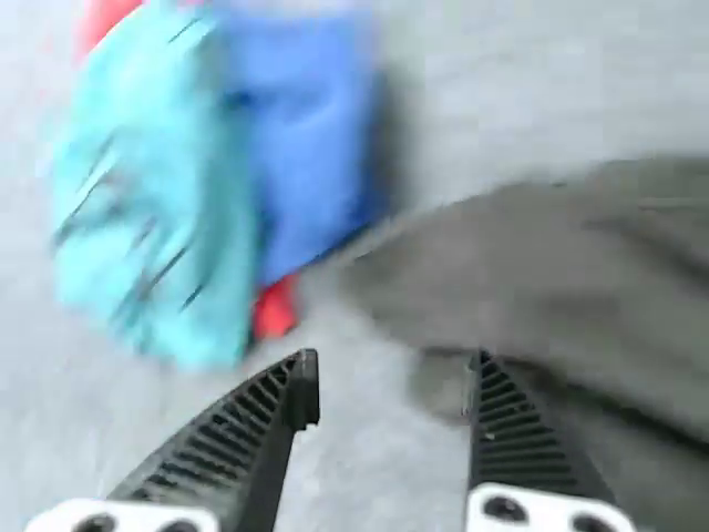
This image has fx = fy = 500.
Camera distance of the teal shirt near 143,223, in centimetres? 27.0 cm
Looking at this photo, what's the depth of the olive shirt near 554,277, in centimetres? 26.2 cm
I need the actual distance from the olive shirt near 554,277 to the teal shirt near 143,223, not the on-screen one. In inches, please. 8.6 in
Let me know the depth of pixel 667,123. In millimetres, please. 267 mm
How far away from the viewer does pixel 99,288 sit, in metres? 0.274 m
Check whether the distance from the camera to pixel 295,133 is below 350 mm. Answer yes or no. yes
